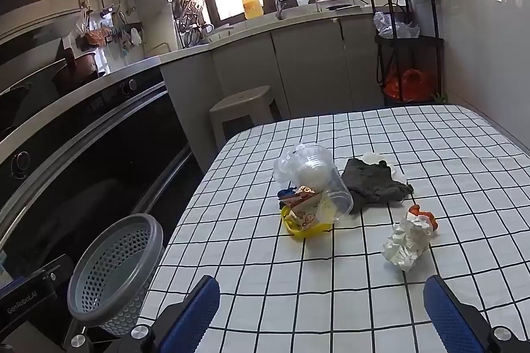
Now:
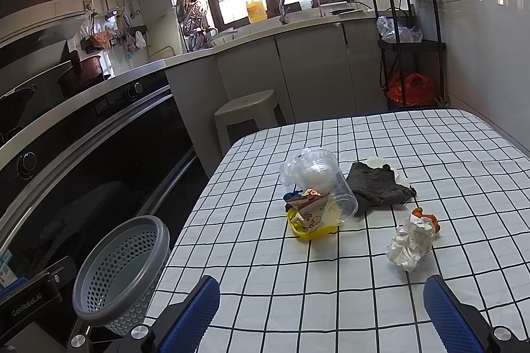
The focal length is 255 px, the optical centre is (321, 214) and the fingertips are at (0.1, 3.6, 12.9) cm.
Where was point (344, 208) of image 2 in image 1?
[339, 205]
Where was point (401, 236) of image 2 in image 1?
[397, 234]
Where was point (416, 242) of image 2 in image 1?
[413, 241]
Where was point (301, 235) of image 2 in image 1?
[295, 233]
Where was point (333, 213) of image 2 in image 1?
[327, 211]
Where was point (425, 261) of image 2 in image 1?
[422, 260]
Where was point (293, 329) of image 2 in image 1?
[287, 330]
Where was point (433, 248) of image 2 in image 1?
[430, 247]
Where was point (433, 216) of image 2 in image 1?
[430, 214]
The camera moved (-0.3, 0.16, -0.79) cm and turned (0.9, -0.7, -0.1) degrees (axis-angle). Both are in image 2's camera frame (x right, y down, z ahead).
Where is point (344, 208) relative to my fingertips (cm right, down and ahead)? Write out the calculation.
Match in image 1: (339, 205)
Lens distortion: small
Without the rotation = (339, 205) rotated by (-0.9, 0.7, 0.1) degrees = (342, 209)
Disparity in x = 342 - 344 = -2 px, too small to triangulate
Estimated depth ≈ 30.6 cm
Right of the camera = (x - centre x) * depth / focal length = (344 - 321) * 30.6 / 255 = 2.8 cm
Down from the camera = (y - centre y) * depth / focal length = (208 - 214) * 30.6 / 255 = -0.7 cm
Offset = (right, down, depth) - fingertips = (2.8, -0.7, 30.6) - (0.1, 3.6, 12.9) = (2.7, -4.3, 17.7) cm
Between the fingers? no
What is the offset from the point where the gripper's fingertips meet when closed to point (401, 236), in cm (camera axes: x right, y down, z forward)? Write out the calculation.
Match in image 1: (397, 234)
Lens distortion: small
Without the rotation = (397, 234) rotated by (-0.9, 0.7, 0.1) degrees = (400, 238)
Disparity in y = 238 - 236 = 2 px, too small to triangulate
Estimated depth ≈ 26.0 cm
Right of the camera ≈ 8.5 cm
Down from the camera ≈ 2.4 cm
Offset = (right, down, depth) - fingertips = (8.5, 2.4, 26.0) - (0.1, 3.6, 12.9) = (8.4, -1.2, 13.1) cm
Between the fingers? no
